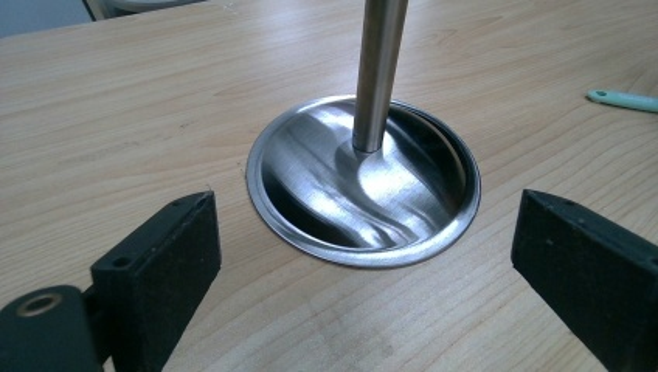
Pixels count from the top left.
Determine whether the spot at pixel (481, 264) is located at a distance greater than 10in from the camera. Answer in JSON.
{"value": false}
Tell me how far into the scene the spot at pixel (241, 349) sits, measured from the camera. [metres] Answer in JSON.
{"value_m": 0.147}
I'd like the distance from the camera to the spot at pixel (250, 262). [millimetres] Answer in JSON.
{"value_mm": 175}
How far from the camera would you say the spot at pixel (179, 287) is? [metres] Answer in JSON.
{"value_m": 0.074}
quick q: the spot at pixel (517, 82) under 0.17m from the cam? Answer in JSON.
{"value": false}
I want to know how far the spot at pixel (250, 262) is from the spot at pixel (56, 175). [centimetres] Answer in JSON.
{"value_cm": 14.2}
